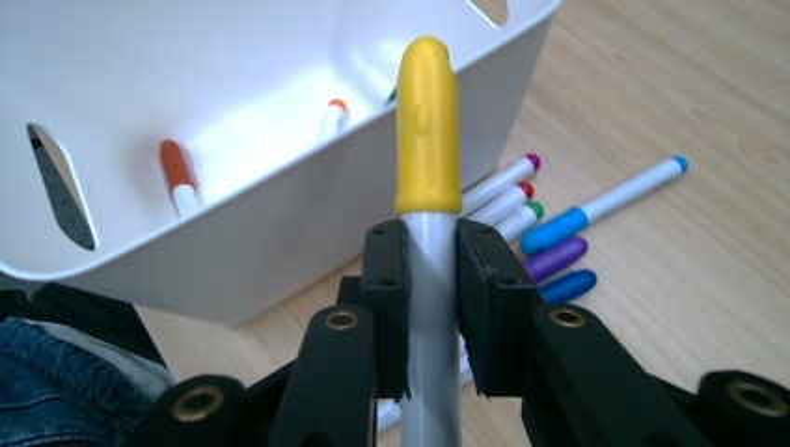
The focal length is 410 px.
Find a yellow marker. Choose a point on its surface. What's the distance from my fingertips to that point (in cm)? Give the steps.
Where the fingertips would meet: at (426, 247), depth: about 11.2 cm
Yellow marker: at (429, 131), depth: about 9.7 cm
Forward = object depth - fingertip depth = 9.7 - 11.2 = -1.5 cm
Right of the fingertips: about 0.0 cm
Down from the fingertips: about -2.8 cm
Total distance = sqrt(forward^2 + right^2 + down^2) = sqrt((-1.5)^2 + 0.0^2 + (-2.8)^2) = 3.2 cm
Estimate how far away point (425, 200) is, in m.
0.095
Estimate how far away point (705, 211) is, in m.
0.280
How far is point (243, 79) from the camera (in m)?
0.309
